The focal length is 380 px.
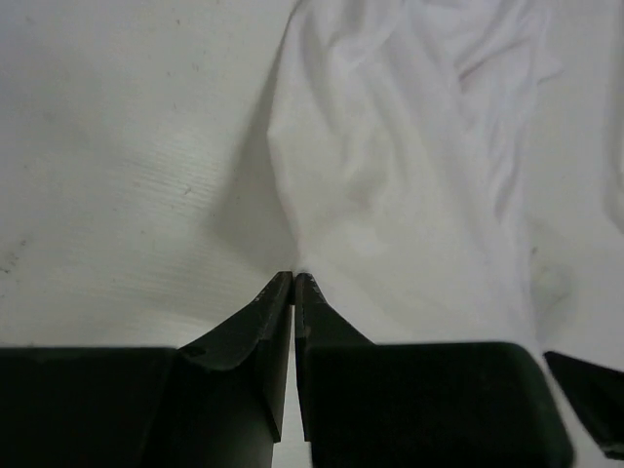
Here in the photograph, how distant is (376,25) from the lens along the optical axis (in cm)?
27.4

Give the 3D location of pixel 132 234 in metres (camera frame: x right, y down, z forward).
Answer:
(-0.086, -0.002, 0.190)

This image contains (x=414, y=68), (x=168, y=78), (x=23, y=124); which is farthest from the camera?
(x=414, y=68)

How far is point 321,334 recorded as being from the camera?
8.5 centimetres

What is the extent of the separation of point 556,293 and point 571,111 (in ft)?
0.722

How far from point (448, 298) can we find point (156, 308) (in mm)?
236

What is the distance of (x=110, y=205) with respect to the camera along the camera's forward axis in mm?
184

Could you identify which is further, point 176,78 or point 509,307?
point 509,307

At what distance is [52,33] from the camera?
0.560ft

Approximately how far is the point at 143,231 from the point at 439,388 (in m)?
0.187

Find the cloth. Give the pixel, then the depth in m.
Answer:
[409, 195], 0.294 m

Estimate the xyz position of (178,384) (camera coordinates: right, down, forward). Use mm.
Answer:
(-13, 15, 40)

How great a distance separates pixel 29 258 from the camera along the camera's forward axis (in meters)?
0.167

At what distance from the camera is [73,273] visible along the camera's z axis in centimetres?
17.6

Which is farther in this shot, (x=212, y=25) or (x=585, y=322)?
(x=585, y=322)

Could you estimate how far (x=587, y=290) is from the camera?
480 millimetres

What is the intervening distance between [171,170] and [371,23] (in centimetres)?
18.2

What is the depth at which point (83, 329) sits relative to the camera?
0.583ft
